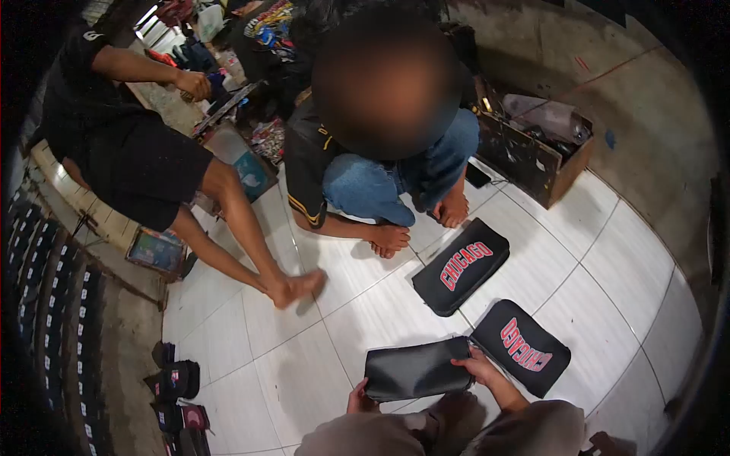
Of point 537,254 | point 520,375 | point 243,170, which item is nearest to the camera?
point 520,375

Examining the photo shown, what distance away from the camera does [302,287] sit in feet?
2.525

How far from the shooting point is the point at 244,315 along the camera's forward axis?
966 mm

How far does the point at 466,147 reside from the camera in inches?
18.23

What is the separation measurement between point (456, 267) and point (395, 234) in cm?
24.0

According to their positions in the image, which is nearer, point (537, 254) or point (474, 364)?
point (474, 364)

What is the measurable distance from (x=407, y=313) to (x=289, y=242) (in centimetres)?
65.1

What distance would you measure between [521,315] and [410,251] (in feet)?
1.374

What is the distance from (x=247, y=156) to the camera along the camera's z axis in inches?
50.21

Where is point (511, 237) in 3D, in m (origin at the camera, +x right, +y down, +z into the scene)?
(0.440, 0.016, 0.628)

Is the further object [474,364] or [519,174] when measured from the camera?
[519,174]

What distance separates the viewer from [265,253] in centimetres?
68.5

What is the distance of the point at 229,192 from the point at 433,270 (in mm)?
644

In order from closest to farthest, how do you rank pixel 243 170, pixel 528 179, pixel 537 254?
pixel 537 254 < pixel 528 179 < pixel 243 170

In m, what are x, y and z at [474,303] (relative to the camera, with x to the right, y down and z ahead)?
(0.303, 0.205, 0.603)

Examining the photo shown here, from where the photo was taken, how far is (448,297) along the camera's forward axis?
0.627 m

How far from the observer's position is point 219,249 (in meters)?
0.659

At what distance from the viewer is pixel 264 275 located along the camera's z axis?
26.94 inches

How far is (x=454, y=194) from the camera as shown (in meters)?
0.717

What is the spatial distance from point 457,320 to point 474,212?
368 mm

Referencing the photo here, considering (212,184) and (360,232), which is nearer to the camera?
(212,184)

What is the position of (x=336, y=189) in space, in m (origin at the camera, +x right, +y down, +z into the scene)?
(-0.063, -0.085, 0.458)

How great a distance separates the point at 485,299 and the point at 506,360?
19.2 centimetres
